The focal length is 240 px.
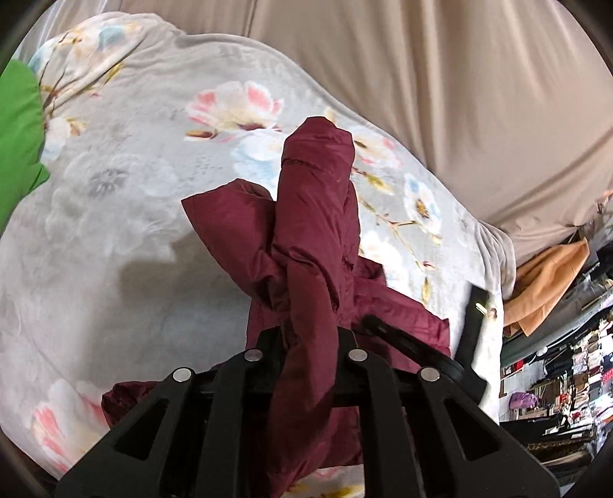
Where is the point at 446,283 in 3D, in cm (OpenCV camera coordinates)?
(34.8, 8.0, 50.4)

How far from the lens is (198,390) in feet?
0.209

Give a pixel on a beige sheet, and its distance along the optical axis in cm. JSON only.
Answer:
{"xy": [441, 77], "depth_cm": 34.6}

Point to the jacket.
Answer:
(314, 199)

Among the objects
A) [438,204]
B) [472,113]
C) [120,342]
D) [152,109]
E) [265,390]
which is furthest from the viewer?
[438,204]

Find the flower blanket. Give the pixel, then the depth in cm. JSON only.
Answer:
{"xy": [115, 192], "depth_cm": 23.5}

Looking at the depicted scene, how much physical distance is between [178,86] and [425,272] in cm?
65.2

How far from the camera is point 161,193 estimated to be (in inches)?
10.66

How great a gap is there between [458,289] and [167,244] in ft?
2.097

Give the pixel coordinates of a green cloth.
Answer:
(17, 138)

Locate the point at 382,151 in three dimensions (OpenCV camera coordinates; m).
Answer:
(0.189, -0.245, 0.526)

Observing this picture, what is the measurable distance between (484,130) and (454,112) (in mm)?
98

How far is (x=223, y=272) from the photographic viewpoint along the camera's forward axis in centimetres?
27.4

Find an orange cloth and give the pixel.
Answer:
(544, 284)

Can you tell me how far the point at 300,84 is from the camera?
45.7cm

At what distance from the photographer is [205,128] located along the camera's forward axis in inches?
13.55

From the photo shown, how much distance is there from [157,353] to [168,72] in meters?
0.501

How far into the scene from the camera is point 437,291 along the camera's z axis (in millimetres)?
475

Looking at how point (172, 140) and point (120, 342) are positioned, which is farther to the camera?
point (172, 140)

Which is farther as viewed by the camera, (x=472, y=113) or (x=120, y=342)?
(x=472, y=113)

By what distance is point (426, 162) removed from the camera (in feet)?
1.978

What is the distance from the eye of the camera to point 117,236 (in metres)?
0.218
